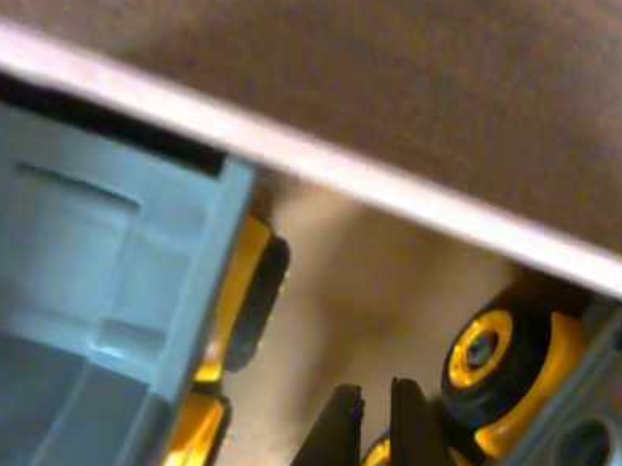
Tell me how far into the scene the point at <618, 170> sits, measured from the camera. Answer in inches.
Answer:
5.5
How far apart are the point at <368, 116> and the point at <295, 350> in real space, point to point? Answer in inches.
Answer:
2.6
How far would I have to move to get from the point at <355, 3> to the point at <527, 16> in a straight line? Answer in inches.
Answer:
1.9
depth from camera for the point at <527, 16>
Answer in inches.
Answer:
5.3
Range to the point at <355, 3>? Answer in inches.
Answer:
5.3
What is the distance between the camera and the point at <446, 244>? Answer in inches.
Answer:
5.5
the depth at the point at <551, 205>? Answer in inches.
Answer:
5.5
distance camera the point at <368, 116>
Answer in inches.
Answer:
5.4
